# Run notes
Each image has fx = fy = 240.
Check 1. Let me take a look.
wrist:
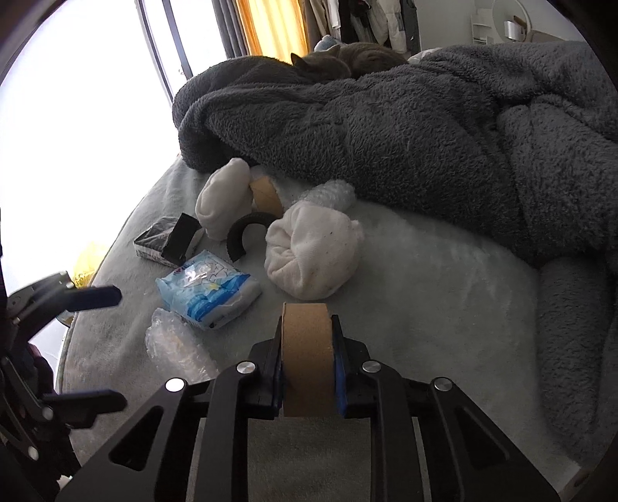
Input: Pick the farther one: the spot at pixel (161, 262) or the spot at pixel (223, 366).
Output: The spot at pixel (161, 262).
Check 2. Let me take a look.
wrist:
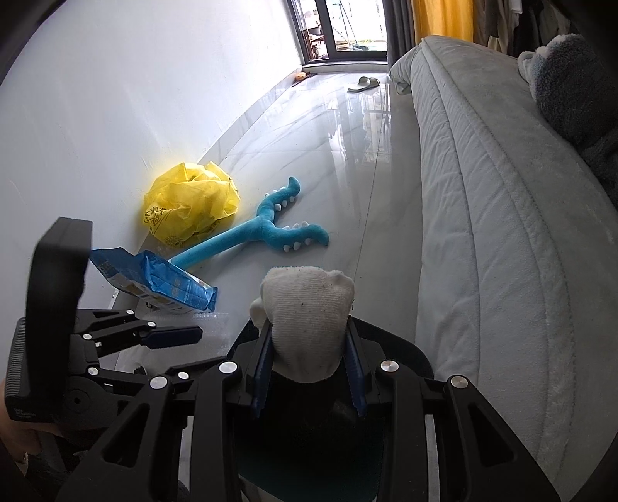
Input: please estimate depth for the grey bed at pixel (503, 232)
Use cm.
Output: 12.6 cm.
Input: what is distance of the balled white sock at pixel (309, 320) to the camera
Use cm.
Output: 10.2 cm.
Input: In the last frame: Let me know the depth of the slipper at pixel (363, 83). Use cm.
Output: 114.9 cm.
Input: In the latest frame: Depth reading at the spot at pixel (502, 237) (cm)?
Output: 12.6 cm.
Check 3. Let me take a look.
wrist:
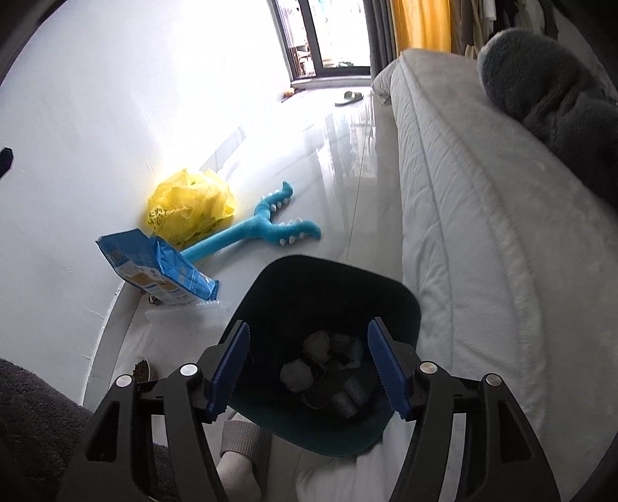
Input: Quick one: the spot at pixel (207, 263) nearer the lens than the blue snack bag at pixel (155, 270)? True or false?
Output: False.
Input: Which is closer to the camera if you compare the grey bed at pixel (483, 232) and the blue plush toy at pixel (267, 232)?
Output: The grey bed.
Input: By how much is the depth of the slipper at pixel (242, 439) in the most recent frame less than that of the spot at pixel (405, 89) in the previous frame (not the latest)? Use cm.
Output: 47.8 cm.
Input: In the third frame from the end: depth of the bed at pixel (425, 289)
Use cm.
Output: 14.5 cm.
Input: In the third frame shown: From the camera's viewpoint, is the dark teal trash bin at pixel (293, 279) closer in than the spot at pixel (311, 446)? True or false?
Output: False.
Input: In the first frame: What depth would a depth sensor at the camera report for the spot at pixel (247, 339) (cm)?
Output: 14.0 cm.
